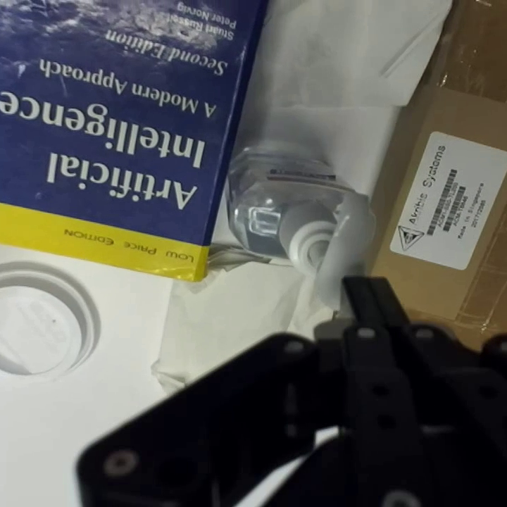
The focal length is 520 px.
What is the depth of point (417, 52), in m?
0.315
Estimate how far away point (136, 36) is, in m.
0.269
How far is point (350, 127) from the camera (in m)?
0.343
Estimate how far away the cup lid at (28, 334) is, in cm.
37.5
